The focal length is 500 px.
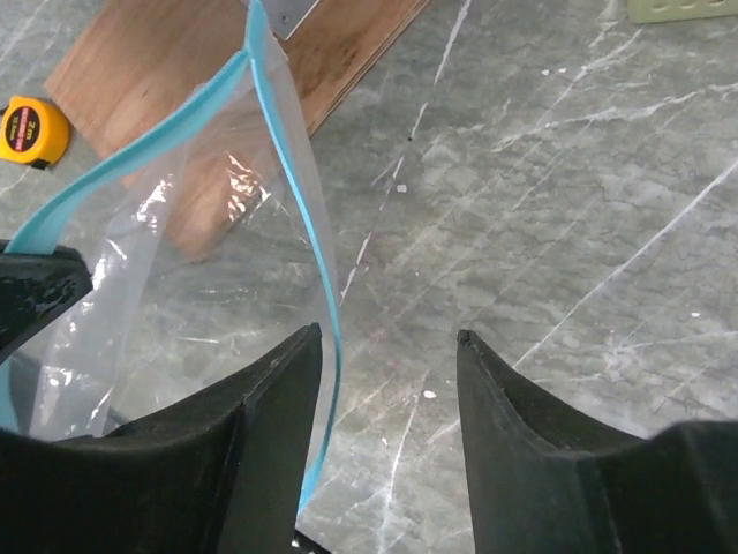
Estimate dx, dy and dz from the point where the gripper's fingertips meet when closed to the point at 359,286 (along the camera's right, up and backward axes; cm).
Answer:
(-1.2, 1.1, -20.7)

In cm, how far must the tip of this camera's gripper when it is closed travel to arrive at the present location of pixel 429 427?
20.7

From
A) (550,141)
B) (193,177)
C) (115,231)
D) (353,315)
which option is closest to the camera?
(550,141)

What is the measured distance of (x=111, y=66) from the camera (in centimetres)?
42.7

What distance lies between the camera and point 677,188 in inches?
11.41

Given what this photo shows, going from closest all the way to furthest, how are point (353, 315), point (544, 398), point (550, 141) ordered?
point (544, 398) < point (550, 141) < point (353, 315)

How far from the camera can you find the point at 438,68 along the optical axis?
34.5cm

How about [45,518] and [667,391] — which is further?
[667,391]

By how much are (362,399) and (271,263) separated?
0.121 meters

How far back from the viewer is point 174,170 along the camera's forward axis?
0.400m

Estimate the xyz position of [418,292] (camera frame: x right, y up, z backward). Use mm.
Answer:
(34, -11, -342)

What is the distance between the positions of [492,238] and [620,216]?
0.080 metres

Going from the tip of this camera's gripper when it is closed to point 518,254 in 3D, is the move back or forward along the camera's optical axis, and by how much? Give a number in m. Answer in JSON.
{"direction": "forward", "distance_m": 0.171}

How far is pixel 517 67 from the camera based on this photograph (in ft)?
1.070

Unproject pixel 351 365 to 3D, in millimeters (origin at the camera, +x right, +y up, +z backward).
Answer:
(-12, -62, -356)

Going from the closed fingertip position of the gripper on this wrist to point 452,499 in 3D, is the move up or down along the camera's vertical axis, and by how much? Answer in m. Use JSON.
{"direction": "down", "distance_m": 0.129}

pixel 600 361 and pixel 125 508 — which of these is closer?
pixel 125 508

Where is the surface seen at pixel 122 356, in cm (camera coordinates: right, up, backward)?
(-20.1, -6.5, -42.4)

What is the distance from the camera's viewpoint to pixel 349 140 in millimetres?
365

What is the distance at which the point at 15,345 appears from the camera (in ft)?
0.510

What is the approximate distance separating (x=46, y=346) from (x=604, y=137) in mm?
470

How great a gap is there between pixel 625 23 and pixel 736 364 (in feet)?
0.723

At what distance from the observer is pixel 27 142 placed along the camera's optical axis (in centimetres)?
44.4

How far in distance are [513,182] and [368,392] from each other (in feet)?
0.571

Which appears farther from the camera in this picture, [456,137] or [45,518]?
[456,137]

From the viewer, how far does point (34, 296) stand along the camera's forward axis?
154 mm

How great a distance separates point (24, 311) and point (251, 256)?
235 mm
